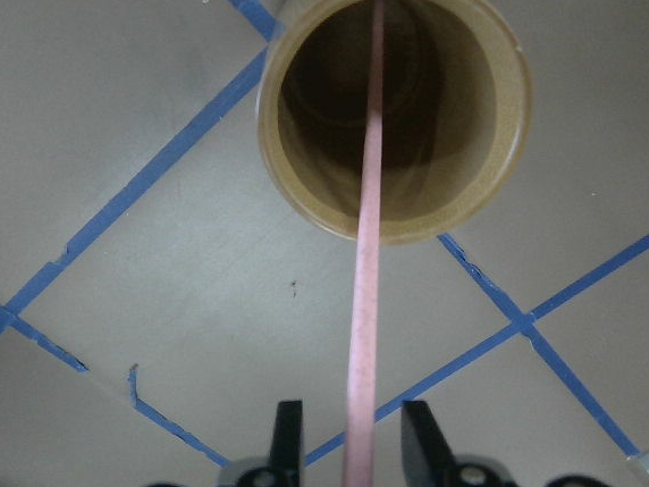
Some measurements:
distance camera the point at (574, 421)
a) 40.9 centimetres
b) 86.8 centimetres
a)
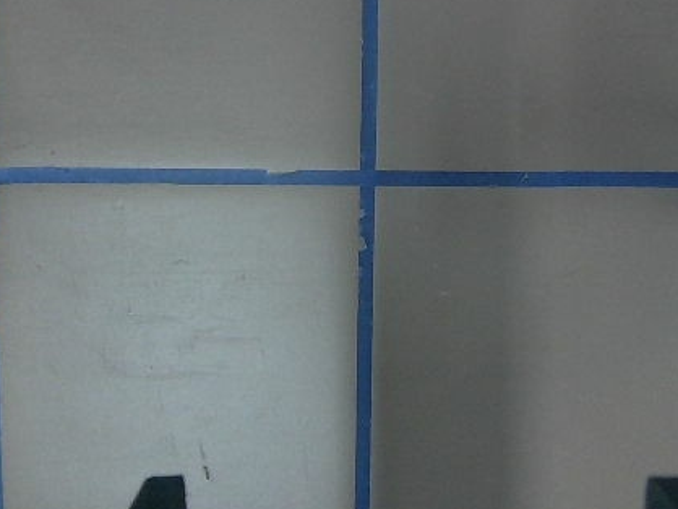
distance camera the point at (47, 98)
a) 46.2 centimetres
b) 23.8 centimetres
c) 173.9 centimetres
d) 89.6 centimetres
a)
